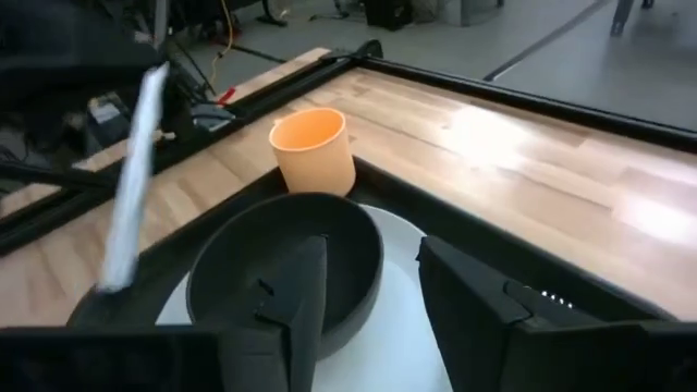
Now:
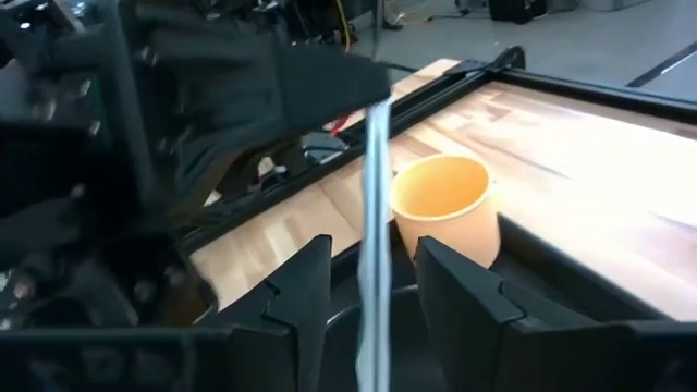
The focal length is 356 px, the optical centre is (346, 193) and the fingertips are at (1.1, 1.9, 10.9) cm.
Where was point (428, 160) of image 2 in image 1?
[300, 114]
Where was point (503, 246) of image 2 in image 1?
[360, 179]
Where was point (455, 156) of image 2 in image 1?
[320, 109]
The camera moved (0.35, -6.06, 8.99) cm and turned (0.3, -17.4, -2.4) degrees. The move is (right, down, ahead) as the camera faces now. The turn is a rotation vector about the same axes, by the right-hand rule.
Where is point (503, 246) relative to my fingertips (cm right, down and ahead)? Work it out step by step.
In image 1: (360, 179)
Lens distortion: small
With the camera's turn undone = (360, 179) rotated by (-0.3, 17.4, 2.4) degrees = (474, 183)
Shift in y = 183 - 246 = -63 px
Pixels from centre = 183 - 193 = -10 px
Depth = (focal length · move down - pixels from centre · move ahead) / shift = (356 · (-6.06) - (-10) · 8.99) / (-63) = (-2157.36 - (-89.9)) / (-63) = -2067.46 / (-63) = 32.8 cm
Right of the camera = (x - centre x) · depth / focal length = (503 - 346) · 32.8 / 356 = 14.5 cm
Down from the camera = (y - centre y) · depth / focal length = (246 - 193) · 32.8 / 356 = 4.9 cm
Offset = (right, down, depth) - fingertips = (14.5, 4.9, 32.8) - (1.1, 1.9, 10.9) = (13.4, 3.0, 21.9) cm
Between the fingers? no
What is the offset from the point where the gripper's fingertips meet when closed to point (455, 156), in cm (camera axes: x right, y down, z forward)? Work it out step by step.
In image 1: (320, 109)
Lens distortion: small
With the camera's turn undone = (320, 109) rotated by (-0.3, 17.4, 2.4) degrees = (433, 110)
Shift in y = 110 - 156 = -46 px
Pixels from centre = 110 - 193 = -83 px
Depth = (focal length · move down - pixels from centre · move ahead) / shift = (356 · (-6.06) - (-83) · 8.99) / (-46) = (-2157.36 - (-746.17)) / (-46) = -1411.19 / (-46) = 30.7 cm
Right of the camera = (x - centre x) · depth / focal length = (455 - 346) · 30.7 / 356 = 9.4 cm
Down from the camera = (y - centre y) · depth / focal length = (156 - 193) · 30.7 / 356 = -3.2 cm
Offset = (right, down, depth) - fingertips = (9.4, -3.2, 30.7) - (1.1, 1.9, 10.9) = (8.3, -5.1, 19.8) cm
Between the fingers? no
